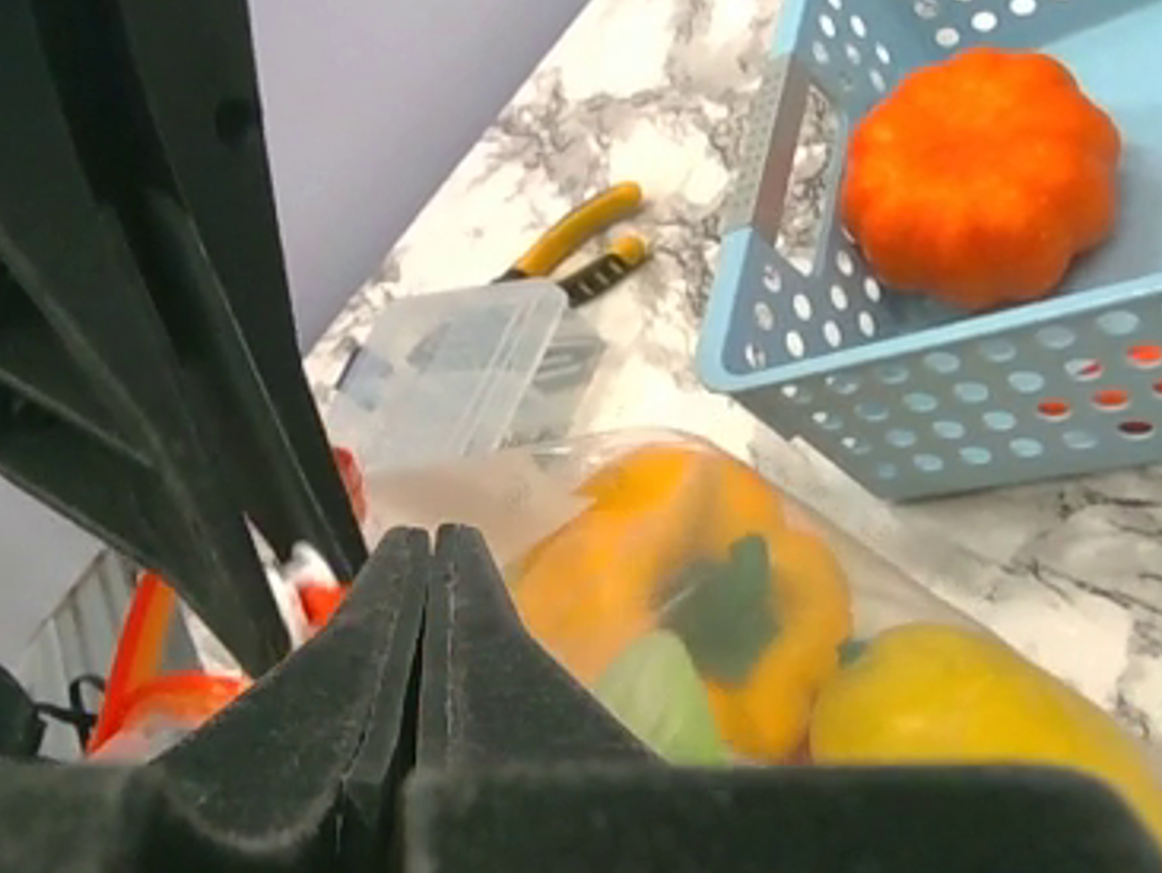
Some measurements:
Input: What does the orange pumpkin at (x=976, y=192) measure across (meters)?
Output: 0.081 meters.
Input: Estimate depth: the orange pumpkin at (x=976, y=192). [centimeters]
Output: 37.1 centimeters.
